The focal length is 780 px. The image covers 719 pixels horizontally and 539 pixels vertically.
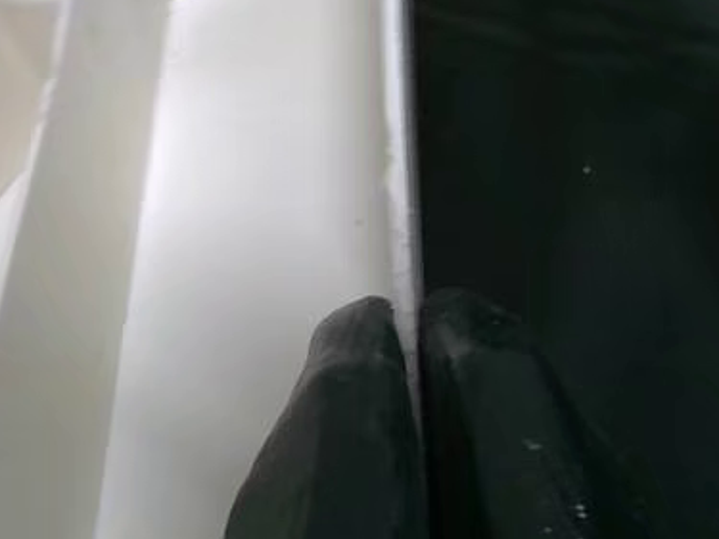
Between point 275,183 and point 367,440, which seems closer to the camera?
point 367,440

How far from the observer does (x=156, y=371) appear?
14.3cm

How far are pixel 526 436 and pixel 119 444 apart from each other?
9.2 cm

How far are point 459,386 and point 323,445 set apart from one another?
1.4 cm

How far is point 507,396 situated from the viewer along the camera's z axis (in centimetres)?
6.7

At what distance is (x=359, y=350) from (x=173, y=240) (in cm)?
8.8

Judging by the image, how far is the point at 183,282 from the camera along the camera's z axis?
150 millimetres

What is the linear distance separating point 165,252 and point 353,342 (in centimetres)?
8.5

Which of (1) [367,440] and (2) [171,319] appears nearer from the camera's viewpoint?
(1) [367,440]

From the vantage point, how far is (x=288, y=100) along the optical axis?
0.548 ft

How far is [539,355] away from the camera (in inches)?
2.98

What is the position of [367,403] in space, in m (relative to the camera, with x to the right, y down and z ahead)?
(0.001, 0.012, 0.068)

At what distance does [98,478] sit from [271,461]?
0.244 feet

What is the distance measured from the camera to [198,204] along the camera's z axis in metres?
0.158

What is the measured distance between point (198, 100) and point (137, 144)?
18 millimetres

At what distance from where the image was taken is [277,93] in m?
0.169

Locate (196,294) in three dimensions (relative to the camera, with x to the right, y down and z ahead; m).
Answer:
(-0.031, 0.005, 0.149)

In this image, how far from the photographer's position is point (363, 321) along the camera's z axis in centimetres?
8.3

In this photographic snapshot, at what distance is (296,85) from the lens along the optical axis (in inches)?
6.66

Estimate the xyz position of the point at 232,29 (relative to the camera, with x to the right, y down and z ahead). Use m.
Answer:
(-0.029, -0.055, 0.182)
